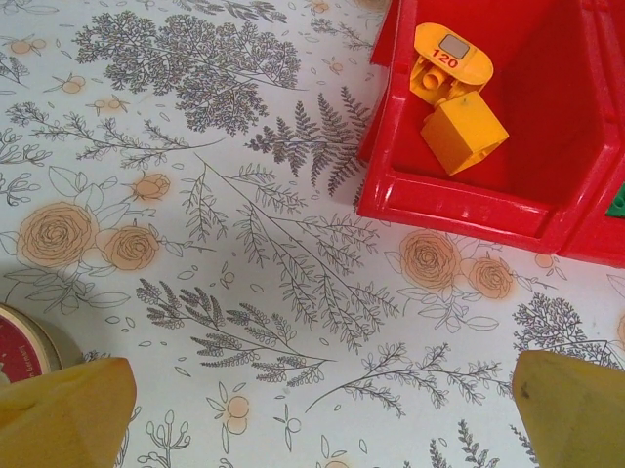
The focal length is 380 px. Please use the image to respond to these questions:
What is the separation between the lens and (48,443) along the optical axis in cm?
6.7

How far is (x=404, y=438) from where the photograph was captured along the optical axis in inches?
7.69

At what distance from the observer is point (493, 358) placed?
0.219 meters

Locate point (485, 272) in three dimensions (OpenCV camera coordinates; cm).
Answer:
(10.7, 2.4, 23.9)

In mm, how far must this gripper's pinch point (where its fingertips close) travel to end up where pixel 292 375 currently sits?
114

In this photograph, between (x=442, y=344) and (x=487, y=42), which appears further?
(x=487, y=42)

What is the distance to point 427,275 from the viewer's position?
9.16 inches

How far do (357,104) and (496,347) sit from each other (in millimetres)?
186

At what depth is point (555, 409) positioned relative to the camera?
0.257 feet

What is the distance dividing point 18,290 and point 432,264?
230 millimetres

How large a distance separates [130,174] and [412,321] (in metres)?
0.190

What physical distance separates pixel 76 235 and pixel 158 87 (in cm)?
11.4

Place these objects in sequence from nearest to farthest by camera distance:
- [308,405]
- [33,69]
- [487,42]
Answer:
[308,405] < [33,69] < [487,42]

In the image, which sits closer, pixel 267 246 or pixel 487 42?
pixel 267 246

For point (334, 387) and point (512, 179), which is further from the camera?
point (512, 179)

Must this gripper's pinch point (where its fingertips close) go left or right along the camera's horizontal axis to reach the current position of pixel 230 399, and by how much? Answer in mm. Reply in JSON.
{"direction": "left", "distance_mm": 45}

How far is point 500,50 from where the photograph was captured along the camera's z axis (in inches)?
11.38

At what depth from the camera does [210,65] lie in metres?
0.270

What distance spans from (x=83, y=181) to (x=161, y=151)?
0.158 feet

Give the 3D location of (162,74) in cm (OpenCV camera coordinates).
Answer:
(-10.6, -11.1, 26.1)

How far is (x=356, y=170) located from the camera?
10.01 inches

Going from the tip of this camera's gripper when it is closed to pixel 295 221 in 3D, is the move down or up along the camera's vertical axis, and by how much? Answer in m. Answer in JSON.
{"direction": "up", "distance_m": 0.042}

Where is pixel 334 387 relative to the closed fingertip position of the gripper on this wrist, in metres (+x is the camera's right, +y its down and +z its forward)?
(0.008, 0.046, 0.106)

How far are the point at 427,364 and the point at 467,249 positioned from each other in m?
0.079

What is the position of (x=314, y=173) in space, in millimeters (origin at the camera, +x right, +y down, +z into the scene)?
(-1, -40, 248)

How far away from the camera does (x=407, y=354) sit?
21.2 cm

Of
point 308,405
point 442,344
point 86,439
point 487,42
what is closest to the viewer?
point 86,439
